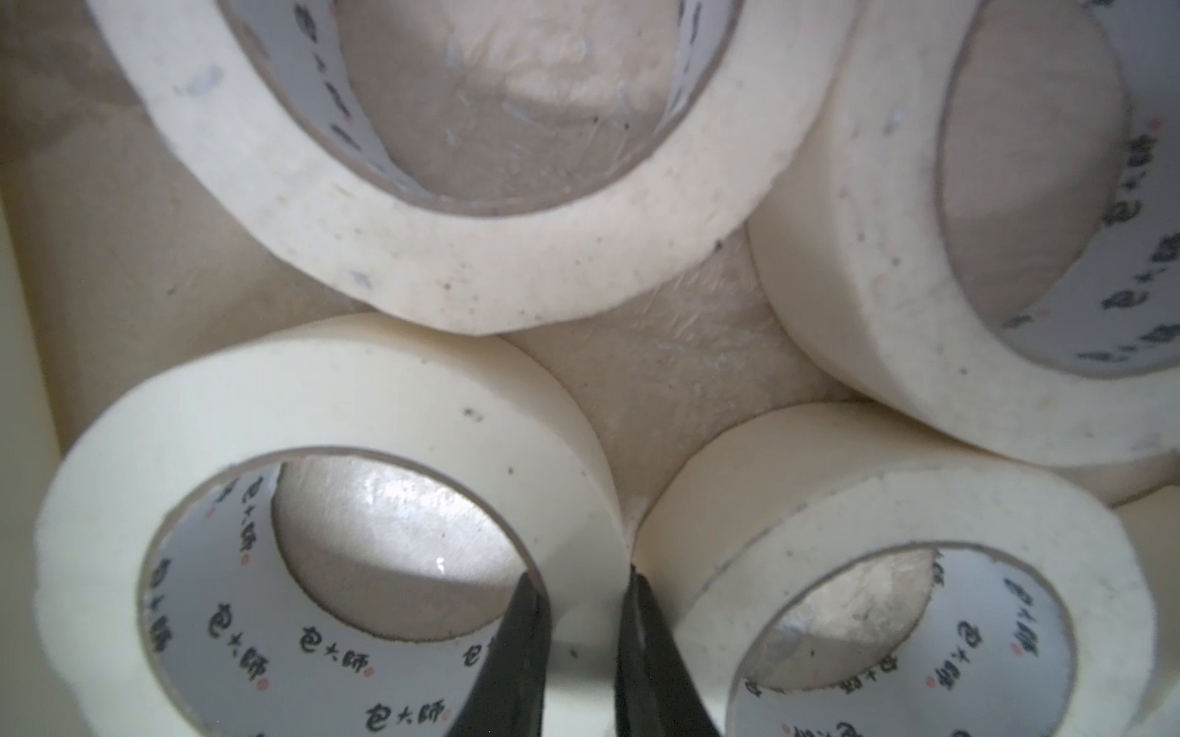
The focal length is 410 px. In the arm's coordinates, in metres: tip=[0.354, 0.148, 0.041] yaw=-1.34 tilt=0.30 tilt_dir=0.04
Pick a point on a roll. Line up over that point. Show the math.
Roll: pixel (821, 487)
Spot straight below the gripper: (585, 601)
Gap right in the picture ≈ 0.047 m
Gap up in the picture ≈ 0.029 m
Picture right, in the arm's axes = (cos(yaw), sin(yaw)) = (cos(-1.34), sin(-1.34)) = (0.229, -0.973)
Picture up, in the arm's axes = (-sin(yaw), cos(yaw)) = (0.973, 0.229)
Move = gap right · picture right + gap up · picture up = 0.047 · (0.229, -0.973) + 0.029 · (0.973, 0.229) = (0.039, -0.039) m
New position = tip + move = (0.354, 0.148) + (0.039, -0.039) = (0.393, 0.109) m
Distance to move = √(0.039² + (-0.039)²) = 0.055 m
Lined up before moving (within 0.02 m)? 0.055 ≥ 0.02, so no
